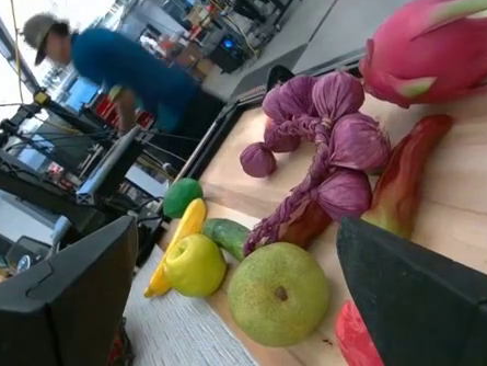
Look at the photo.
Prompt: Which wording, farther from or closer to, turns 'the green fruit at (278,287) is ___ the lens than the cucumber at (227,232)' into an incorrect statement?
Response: farther from

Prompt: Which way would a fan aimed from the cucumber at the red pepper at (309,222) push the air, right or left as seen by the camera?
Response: right

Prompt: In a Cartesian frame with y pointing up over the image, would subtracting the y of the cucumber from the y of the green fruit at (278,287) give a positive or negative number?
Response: negative

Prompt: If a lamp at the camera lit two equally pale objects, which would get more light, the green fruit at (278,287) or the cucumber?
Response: the green fruit

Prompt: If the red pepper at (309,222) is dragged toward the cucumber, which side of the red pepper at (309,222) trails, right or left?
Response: right

